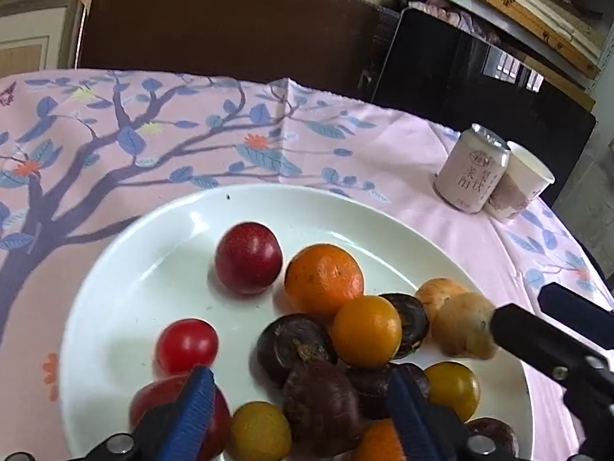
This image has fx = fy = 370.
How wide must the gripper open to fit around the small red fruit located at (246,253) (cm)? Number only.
3.7
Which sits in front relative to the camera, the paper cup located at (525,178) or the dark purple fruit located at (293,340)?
dark purple fruit
